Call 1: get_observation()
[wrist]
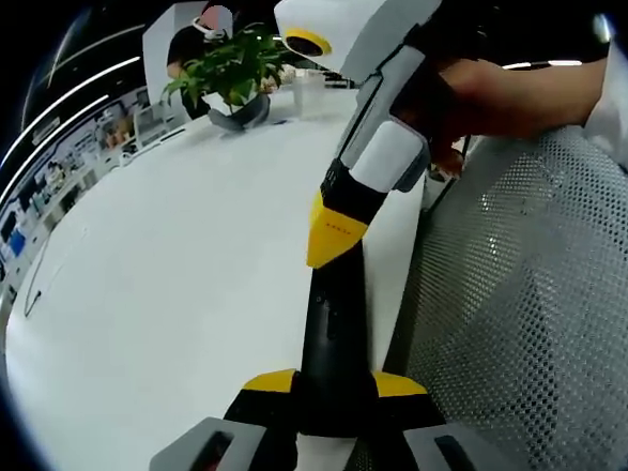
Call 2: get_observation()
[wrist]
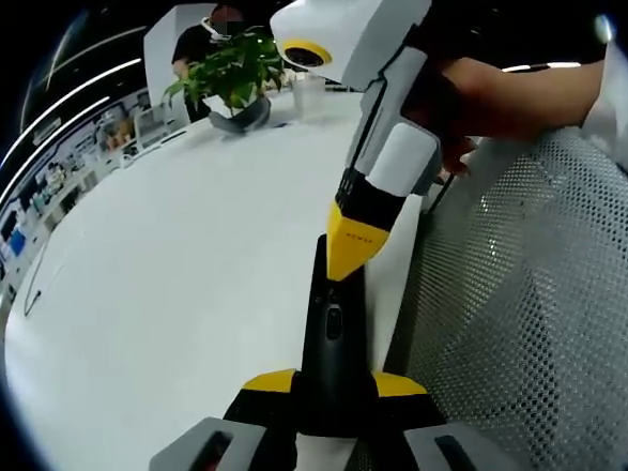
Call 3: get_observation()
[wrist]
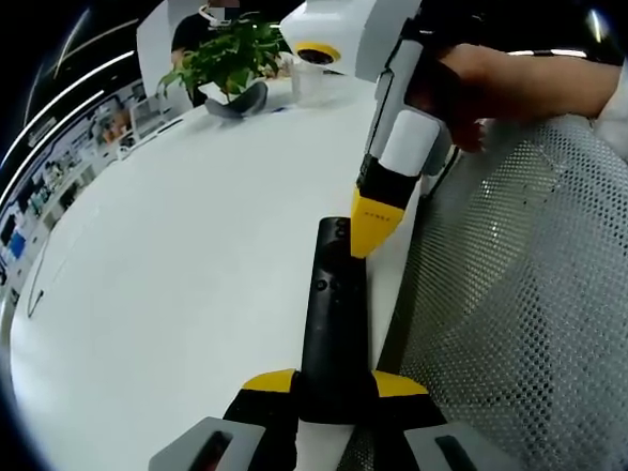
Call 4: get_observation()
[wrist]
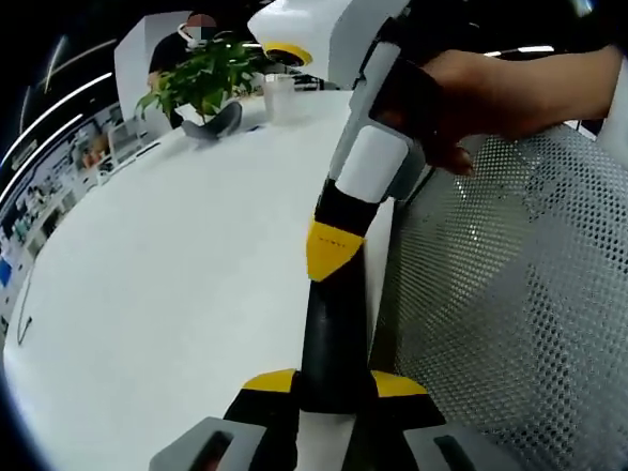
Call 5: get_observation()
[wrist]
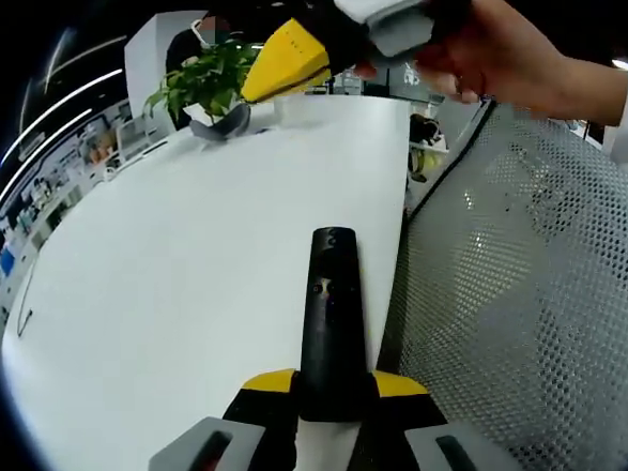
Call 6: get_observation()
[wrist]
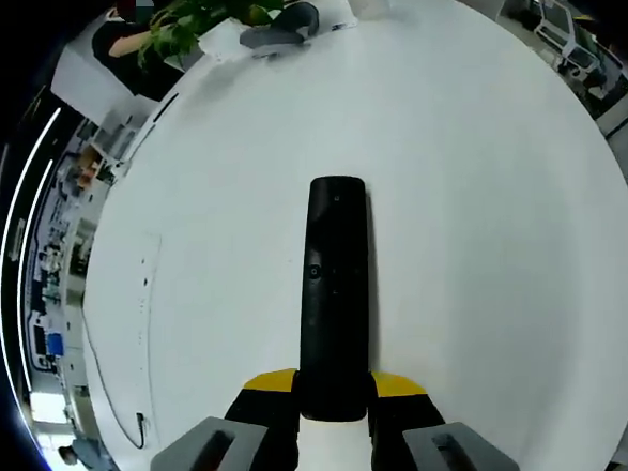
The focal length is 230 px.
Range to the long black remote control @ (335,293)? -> I'd estimate 11.4 centimetres.
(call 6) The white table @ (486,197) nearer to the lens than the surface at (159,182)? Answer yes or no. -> Yes
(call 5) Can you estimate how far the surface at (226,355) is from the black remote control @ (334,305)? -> They're about 8.2 centimetres apart.
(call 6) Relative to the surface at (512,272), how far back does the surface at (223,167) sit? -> by 13.5 centimetres
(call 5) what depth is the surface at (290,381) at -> Maybe 8.4 centimetres.
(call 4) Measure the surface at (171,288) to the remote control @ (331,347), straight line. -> About 15.9 centimetres.
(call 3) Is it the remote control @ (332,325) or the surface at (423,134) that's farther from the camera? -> My answer is the remote control @ (332,325).
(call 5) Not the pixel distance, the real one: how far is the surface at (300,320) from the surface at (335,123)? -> About 56.2 centimetres.
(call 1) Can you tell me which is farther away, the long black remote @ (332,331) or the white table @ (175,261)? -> The white table is farther.
